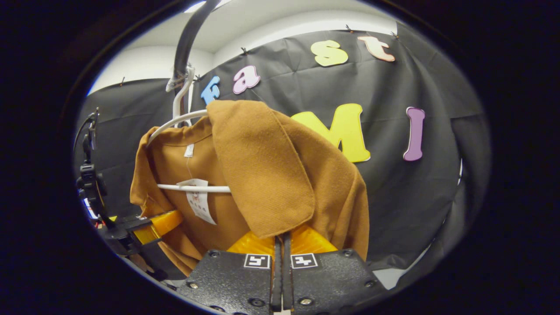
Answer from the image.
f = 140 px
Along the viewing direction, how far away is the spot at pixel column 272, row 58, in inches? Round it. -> 27 in from the camera.
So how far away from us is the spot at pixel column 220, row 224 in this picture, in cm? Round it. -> About 15 cm from the camera.
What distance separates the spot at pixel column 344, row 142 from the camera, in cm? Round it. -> About 56 cm.
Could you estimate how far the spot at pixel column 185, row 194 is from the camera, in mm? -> Around 155 mm.
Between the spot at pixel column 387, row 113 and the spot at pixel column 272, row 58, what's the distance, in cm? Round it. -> I'd say 78 cm.
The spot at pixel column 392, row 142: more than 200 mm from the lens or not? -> Yes
